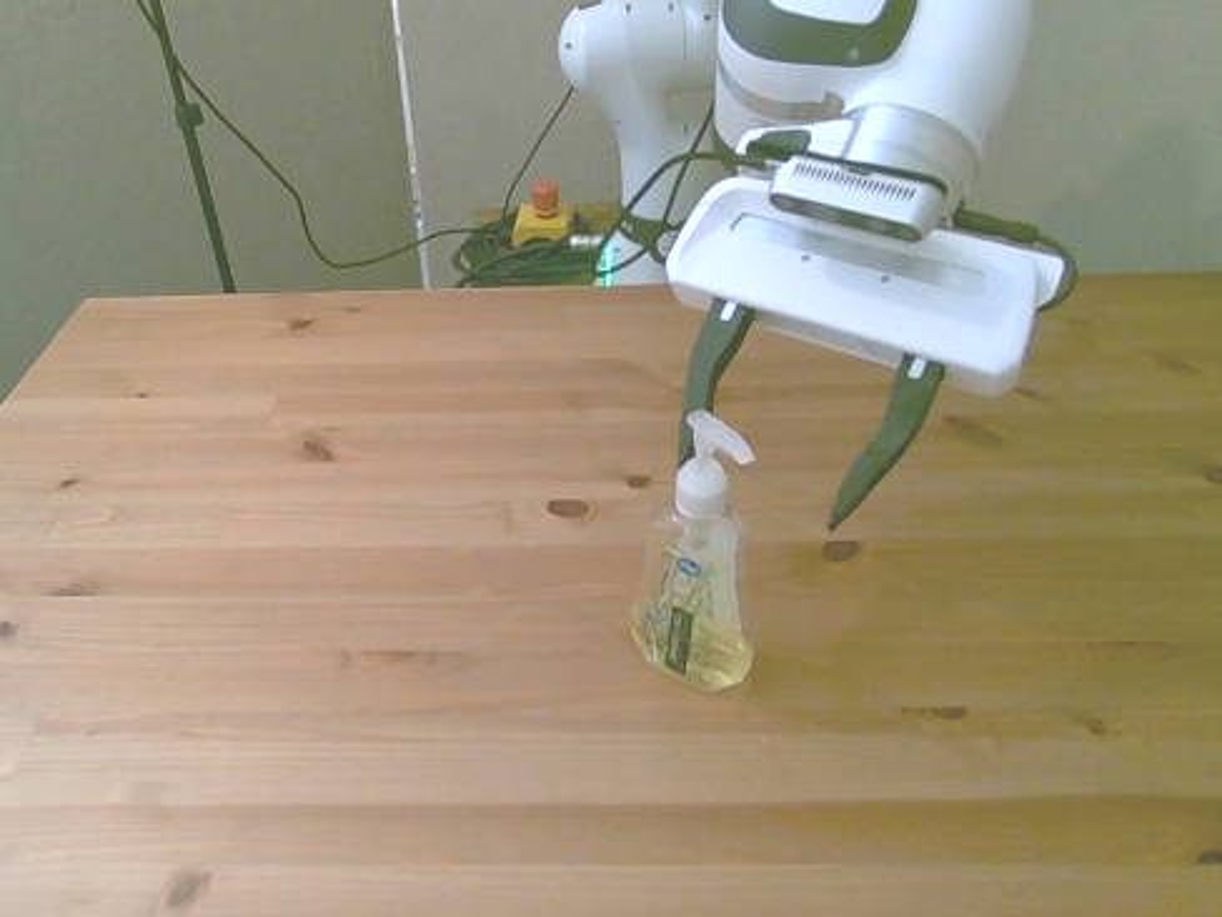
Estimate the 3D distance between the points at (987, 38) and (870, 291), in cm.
15.9
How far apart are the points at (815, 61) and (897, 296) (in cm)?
14.3
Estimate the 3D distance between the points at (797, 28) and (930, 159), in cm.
10.4
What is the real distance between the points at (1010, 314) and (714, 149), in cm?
25.5
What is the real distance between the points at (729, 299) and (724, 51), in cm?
15.1
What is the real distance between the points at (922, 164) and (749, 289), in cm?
11.1
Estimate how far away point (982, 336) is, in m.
0.494
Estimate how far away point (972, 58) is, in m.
0.539
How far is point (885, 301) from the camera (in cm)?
52.1
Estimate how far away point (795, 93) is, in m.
0.579
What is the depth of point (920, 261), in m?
0.525
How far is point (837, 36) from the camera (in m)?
0.544
